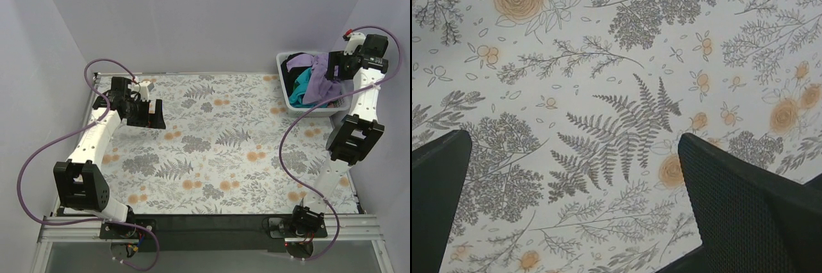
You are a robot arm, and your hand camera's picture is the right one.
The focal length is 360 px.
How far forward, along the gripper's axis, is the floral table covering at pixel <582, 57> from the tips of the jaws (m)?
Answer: around 0.143m
